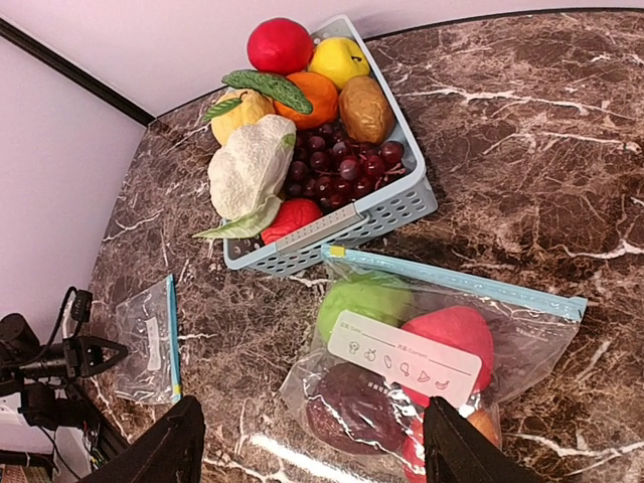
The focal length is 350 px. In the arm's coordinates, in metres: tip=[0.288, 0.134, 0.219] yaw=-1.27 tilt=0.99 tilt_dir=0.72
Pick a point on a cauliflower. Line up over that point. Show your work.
Cauliflower: at (249, 168)
Going straight down, the gripper lands at: (447, 390)
Gap right in the image ≈ -0.115 m
Gap up in the image ≈ 0.184 m
Image right, in the arm's axes = (cos(yaw), sin(yaw)) = (cos(-1.27), sin(-1.27)) = (0.296, -0.955)
Image up, in the arm's axes = (-sin(yaw), cos(yaw)) = (0.955, 0.296)
Move = gap right × image right + gap up × image up = -0.115 × (0.296, -0.955) + 0.184 × (0.955, 0.296) = (0.142, 0.164) m
New position = tip + move = (0.288, 0.134) + (0.142, 0.164) = (0.430, 0.298) m
Distance to move = √(0.142² + 0.164²) = 0.217 m
Lined up already (within 0.02 m)? 0.217 ≥ 0.02, so no
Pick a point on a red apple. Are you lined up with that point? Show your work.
Red apple: at (459, 327)
Going straight down, the gripper lands at: (447, 390)
Gap right in the image ≈ 0.024 m
Gap up in the image ≈ 0.044 m
Image right, in the arm's axes = (cos(yaw), sin(yaw)) = (cos(-1.27), sin(-1.27)) = (0.296, -0.955)
Image up, in the arm's axes = (-sin(yaw), cos(yaw)) = (0.955, 0.296)
Move = gap right × image right + gap up × image up = 0.024 × (0.296, -0.955) + 0.044 × (0.955, 0.296) = (0.049, -0.010) m
New position = tip + move = (0.288, 0.134) + (0.049, -0.010) = (0.337, 0.124) m
Distance to move = √(0.049² + (-0.010)²) = 0.050 m
Lined up (within 0.02 m)? 0.050 ≥ 0.02, so no
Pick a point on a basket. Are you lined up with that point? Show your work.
Basket: at (303, 246)
Going straight down, the gripper lands at: (447, 390)
Gap right in the image ≈ -0.096 m
Gap up in the image ≈ 0.129 m
Image right, in the arm's axes = (cos(yaw), sin(yaw)) = (cos(-1.27), sin(-1.27)) = (0.296, -0.955)
Image up, in the arm's axes = (-sin(yaw), cos(yaw)) = (0.955, 0.296)
Move = gap right × image right + gap up × image up = -0.096 × (0.296, -0.955) + 0.129 × (0.955, 0.296) = (0.095, 0.130) m
New position = tip + move = (0.288, 0.134) + (0.095, 0.130) = (0.383, 0.264) m
Distance to move = √(0.095² + 0.130²) = 0.161 m
Lined up (within 0.02 m)? 0.161 ≥ 0.02, so no
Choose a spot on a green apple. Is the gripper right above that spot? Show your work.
Green apple: at (376, 296)
Going straight down, the gripper lands at: (447, 390)
Gap right in the image ≈ -0.034 m
Gap up in the image ≈ 0.076 m
Image right, in the arm's axes = (cos(yaw), sin(yaw)) = (cos(-1.27), sin(-1.27)) = (0.296, -0.955)
Image up, in the arm's axes = (-sin(yaw), cos(yaw)) = (0.955, 0.296)
Move = gap right × image right + gap up × image up = -0.034 × (0.296, -0.955) + 0.076 × (0.955, 0.296) = (0.063, 0.055) m
New position = tip + move = (0.288, 0.134) + (0.063, 0.055) = (0.351, 0.189) m
Distance to move = √(0.063² + 0.055²) = 0.084 m
Lined up (within 0.02 m)? 0.084 ≥ 0.02, so no
